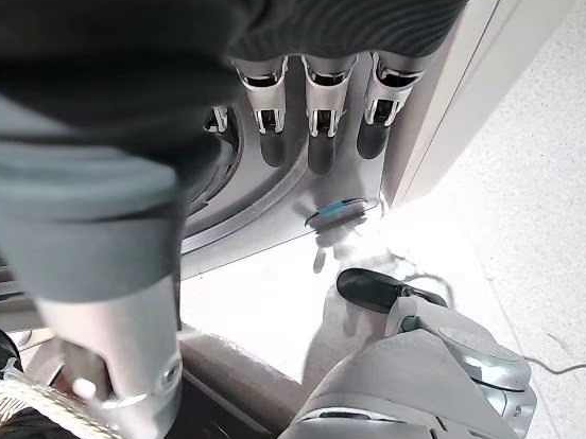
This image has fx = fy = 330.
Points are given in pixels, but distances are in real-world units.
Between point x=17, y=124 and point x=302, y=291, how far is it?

Straight-line distance, point x=302, y=291 to point x=17, y=124: 59.8cm.

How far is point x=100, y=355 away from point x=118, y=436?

As the crow flies, point x=100, y=355 to point x=118, y=436 is 24.3cm.

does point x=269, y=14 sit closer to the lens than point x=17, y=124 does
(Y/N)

N.

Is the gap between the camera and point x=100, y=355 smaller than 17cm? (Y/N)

Y.

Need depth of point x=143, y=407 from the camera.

In this image, the depth of point x=143, y=407 is roughly 7.9cm.

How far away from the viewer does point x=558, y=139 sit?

Measured from the camera, point x=558, y=139 is 61.4cm away.

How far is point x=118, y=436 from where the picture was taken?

From the look of it, point x=118, y=436 is 24.2cm from the camera.

